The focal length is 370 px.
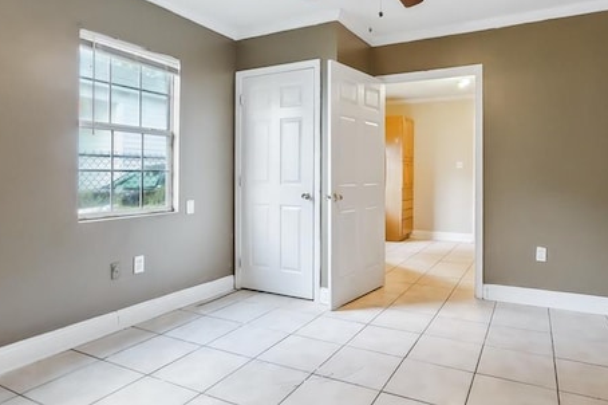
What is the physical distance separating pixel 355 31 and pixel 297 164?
54.7 inches

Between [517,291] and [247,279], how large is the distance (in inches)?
98.5

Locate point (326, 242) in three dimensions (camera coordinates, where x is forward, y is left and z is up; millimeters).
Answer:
(3291, -209, -340)

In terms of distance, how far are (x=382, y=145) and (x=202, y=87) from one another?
1762mm

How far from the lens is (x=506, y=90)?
3.13 m

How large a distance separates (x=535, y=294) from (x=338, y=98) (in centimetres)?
240

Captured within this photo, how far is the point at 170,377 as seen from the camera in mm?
2173

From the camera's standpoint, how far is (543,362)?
213 centimetres

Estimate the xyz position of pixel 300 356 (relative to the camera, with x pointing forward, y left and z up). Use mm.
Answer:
(2358, 7, -935)

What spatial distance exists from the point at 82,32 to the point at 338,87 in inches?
71.7

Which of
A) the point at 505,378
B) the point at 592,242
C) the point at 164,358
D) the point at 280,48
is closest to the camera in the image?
the point at 505,378

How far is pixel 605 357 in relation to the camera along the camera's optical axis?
215cm

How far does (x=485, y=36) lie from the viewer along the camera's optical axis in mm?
3204

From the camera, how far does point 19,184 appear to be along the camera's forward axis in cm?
236

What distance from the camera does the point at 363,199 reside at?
3471 mm

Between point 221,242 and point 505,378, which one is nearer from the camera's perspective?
point 505,378

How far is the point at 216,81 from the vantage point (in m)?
3.56

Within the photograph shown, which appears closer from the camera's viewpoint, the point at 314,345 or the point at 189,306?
the point at 314,345

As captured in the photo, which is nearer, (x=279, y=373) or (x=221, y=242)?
(x=279, y=373)

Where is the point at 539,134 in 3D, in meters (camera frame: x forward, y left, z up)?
(3.02, -2.04, 0.59)

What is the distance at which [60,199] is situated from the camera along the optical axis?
2.54 meters

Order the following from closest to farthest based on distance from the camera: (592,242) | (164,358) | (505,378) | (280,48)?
(505,378), (164,358), (592,242), (280,48)

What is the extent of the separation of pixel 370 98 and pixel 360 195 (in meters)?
0.94
